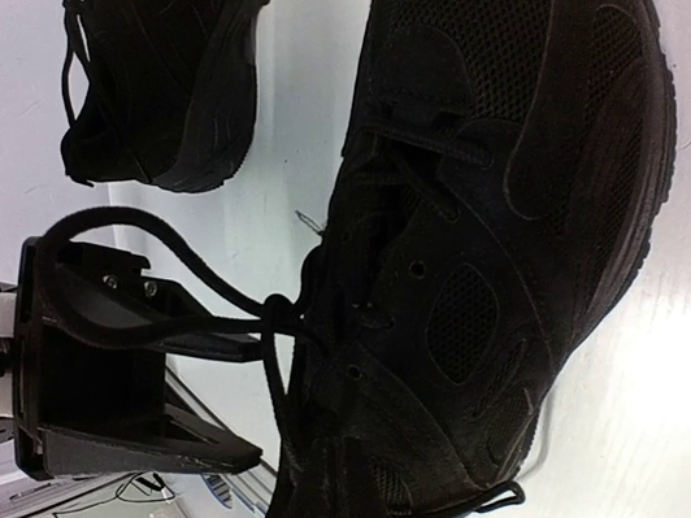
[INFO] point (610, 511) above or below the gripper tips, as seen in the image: below
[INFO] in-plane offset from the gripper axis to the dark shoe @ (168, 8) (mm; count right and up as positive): -91, 99
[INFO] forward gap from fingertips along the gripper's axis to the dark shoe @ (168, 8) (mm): 174
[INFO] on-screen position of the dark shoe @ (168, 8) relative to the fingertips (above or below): above
